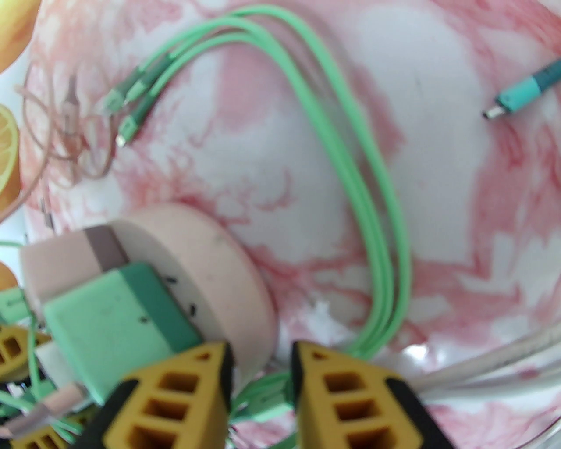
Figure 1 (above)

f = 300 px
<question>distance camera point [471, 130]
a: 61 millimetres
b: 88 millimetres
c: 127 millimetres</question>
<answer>a</answer>
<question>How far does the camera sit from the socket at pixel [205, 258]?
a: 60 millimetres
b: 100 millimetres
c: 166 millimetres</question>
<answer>b</answer>
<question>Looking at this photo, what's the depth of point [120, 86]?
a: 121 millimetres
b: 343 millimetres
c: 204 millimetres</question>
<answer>a</answer>
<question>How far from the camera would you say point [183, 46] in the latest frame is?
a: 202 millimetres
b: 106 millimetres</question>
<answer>b</answer>
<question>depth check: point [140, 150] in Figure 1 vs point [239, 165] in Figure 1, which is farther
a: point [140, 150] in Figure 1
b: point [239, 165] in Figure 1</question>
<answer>a</answer>
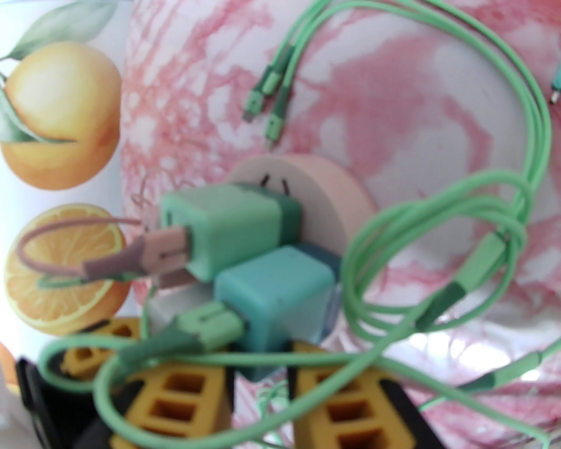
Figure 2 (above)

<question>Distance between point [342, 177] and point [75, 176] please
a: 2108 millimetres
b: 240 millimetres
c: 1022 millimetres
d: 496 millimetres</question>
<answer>d</answer>
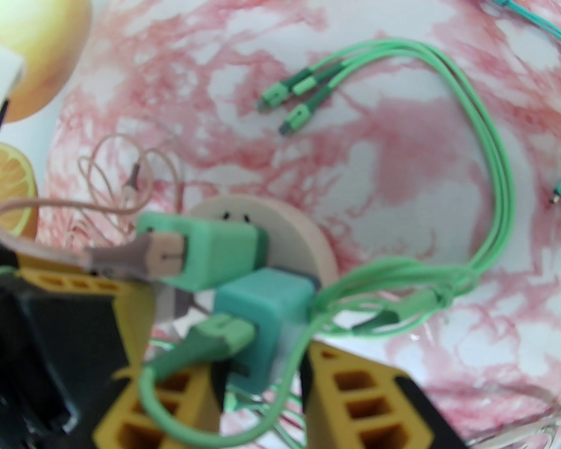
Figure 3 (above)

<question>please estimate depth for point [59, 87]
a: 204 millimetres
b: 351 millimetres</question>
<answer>b</answer>
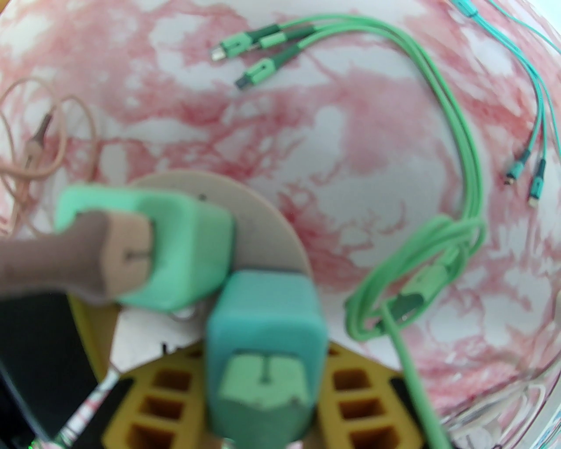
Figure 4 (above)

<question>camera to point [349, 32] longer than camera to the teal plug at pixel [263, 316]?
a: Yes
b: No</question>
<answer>a</answer>
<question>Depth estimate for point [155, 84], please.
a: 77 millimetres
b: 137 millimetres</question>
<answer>b</answer>
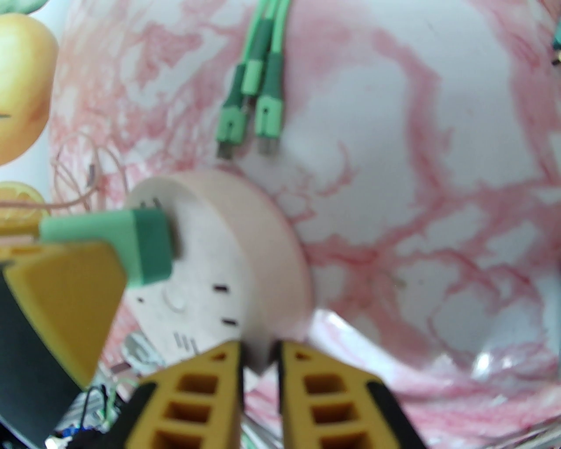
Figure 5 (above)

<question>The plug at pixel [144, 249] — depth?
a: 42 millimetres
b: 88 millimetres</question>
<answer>b</answer>
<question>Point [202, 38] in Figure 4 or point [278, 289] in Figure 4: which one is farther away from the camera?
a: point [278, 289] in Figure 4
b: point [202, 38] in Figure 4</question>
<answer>b</answer>
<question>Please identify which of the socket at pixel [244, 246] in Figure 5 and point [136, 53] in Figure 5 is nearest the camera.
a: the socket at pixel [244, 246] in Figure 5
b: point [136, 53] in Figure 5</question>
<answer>a</answer>
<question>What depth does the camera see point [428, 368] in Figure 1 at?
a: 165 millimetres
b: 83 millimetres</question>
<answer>b</answer>
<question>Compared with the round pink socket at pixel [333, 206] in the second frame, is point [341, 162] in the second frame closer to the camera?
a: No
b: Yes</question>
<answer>a</answer>
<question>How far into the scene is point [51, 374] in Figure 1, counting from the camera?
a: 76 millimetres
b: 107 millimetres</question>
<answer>a</answer>
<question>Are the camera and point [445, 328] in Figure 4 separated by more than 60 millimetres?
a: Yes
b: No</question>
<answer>a</answer>
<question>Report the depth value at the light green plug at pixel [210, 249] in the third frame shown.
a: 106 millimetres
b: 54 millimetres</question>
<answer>a</answer>
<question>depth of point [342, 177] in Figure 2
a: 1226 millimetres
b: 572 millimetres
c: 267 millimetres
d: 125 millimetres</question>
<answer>d</answer>
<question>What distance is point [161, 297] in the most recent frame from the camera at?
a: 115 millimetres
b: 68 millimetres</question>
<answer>a</answer>
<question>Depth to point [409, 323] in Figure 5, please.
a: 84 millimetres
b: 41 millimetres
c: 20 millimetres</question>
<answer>a</answer>
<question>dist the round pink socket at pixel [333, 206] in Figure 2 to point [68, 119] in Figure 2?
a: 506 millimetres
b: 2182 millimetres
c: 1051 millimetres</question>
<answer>a</answer>
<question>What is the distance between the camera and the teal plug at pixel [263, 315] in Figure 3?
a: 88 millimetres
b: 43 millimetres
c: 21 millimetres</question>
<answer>a</answer>
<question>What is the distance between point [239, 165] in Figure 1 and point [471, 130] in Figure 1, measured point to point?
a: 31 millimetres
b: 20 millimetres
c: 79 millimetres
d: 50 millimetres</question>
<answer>c</answer>
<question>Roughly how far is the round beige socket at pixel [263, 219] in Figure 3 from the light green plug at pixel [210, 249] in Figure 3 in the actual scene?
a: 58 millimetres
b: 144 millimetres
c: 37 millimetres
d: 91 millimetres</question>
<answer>c</answer>
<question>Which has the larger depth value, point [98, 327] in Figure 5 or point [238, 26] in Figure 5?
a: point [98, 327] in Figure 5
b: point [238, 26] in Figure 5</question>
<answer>b</answer>
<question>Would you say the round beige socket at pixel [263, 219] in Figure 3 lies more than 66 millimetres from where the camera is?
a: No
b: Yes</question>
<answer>b</answer>
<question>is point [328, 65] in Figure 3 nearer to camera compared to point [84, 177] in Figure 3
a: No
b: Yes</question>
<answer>b</answer>
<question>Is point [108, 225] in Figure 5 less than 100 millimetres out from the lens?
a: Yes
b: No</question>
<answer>a</answer>
